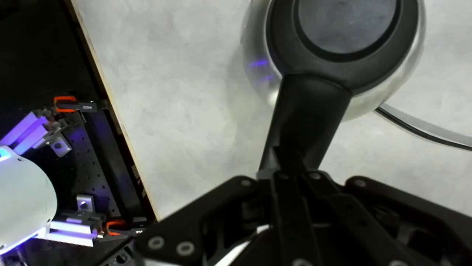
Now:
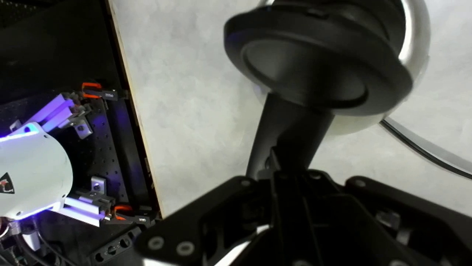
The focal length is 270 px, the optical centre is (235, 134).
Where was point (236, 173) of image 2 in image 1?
[235, 172]
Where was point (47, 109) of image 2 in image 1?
[17, 130]
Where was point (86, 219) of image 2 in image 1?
[76, 240]
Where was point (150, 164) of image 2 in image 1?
[140, 172]
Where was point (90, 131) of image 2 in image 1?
[68, 148]
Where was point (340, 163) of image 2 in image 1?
[333, 147]
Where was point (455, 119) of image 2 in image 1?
[435, 93]
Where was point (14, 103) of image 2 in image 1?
out of view
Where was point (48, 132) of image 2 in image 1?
[21, 154]
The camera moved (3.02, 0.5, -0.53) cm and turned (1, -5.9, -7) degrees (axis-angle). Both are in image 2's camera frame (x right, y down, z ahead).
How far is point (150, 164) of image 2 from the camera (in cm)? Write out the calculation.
Match in image 1: (140, 172)
Lens distortion: small
Without the rotation = (140, 172) rotated by (-1, 5.9, 7) degrees = (166, 166)
Shift in x = 166 − 150 = 16 px
Pixels from centre = 166 − 235 = -69 px
Depth = (focal length × move right − pixels from centre × move ahead) / shift = (270 × 3.02 − (-69) × (-0.53)) / 16 = (815.4 − 36.57) / 16 = 778.83 / 16 = 48.7 cm
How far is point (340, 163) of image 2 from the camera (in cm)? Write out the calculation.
Match in image 1: (333, 147)
Lens distortion: small
Without the rotation = (333, 147) rotated by (-1, 5.9, 7) degrees = (363, 167)
Shift in x = 363 − 340 = 23 px
Pixels from centre = 363 − 235 = 128 px
Depth = (focal length × move right − pixels from centre × move ahead) / shift = (270 × 3.02 − 128 × (-0.53)) / 23 = (815.4 − (-67.84)) / 23 = 883.24 / 23 = 38.4 cm
